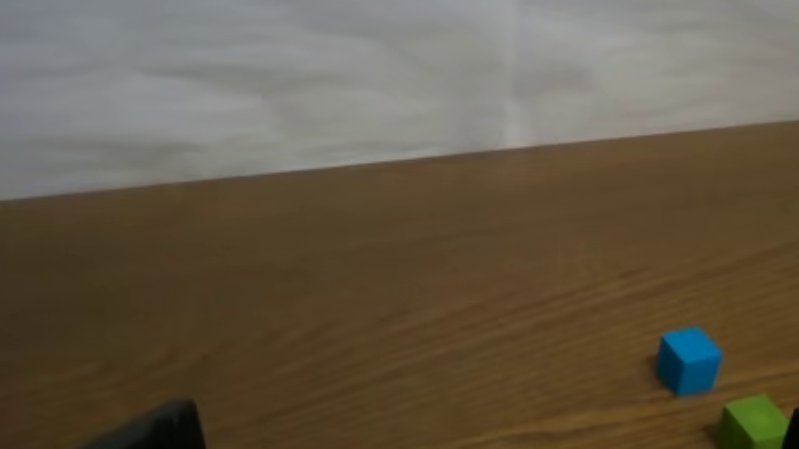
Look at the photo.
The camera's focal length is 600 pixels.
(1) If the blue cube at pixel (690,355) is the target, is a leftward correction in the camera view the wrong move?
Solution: yes
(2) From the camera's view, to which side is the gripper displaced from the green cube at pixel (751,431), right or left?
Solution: left
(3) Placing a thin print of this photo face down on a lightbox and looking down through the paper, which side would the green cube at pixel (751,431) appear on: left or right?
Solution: left
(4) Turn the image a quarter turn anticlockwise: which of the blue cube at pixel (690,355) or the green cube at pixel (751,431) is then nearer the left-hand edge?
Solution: the blue cube
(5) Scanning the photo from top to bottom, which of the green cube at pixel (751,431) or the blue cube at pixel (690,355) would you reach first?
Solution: the blue cube
